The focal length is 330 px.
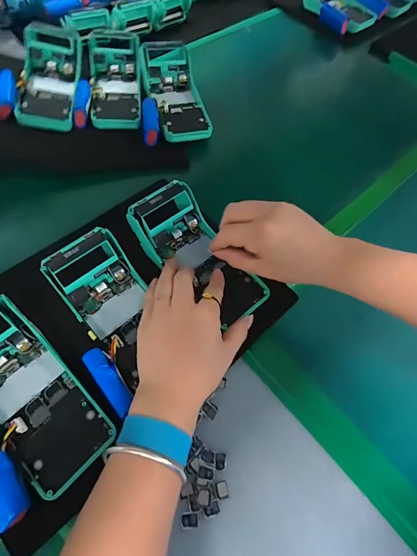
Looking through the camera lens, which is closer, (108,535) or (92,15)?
(108,535)

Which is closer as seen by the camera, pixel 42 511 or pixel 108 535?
pixel 108 535

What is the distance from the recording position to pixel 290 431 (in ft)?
1.10

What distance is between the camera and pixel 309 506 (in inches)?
11.98

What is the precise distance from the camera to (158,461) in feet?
0.78

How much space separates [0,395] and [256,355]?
25.7 centimetres

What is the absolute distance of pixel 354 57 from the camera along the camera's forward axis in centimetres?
66.9

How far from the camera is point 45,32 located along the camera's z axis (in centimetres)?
48.7

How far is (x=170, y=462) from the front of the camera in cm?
24.5

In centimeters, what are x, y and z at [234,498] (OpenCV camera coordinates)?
(2.3, 20.2, 30.8)

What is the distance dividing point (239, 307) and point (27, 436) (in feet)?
0.75

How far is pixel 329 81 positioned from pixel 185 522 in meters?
0.78

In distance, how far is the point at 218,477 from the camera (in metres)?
0.32

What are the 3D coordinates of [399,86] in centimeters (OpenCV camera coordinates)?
(36.1, -36.3, 61.4)

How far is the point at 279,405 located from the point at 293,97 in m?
0.66

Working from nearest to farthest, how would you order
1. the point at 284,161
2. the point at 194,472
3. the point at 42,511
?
the point at 42,511, the point at 194,472, the point at 284,161

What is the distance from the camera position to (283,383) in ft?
1.21

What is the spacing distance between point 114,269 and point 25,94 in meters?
0.32

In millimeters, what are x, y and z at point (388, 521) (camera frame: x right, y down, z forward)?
(168, 227, 315)

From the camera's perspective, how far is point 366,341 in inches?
15.22

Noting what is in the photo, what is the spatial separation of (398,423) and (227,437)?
0.611 feet

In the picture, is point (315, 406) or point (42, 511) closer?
point (42, 511)

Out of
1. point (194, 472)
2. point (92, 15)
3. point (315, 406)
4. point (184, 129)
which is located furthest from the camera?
point (92, 15)
